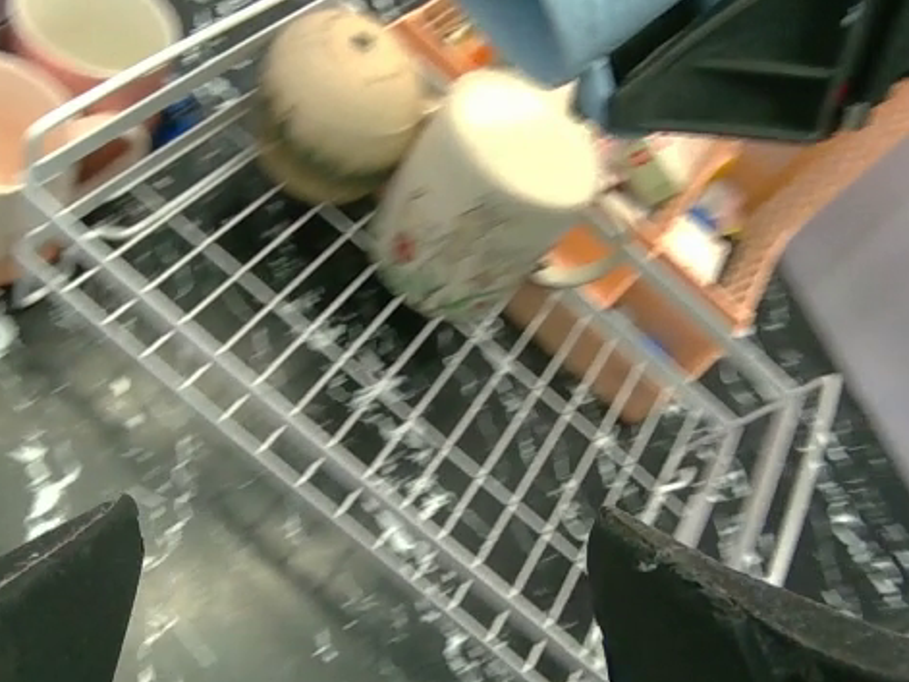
the light blue mug at (552,12) depth from viewpoint:
22.0 cm
axial distance tip to the cream mug at (502,174):
26.7 cm
side shift to align with the light blue mug at (552,12):
right: 5.4 cm
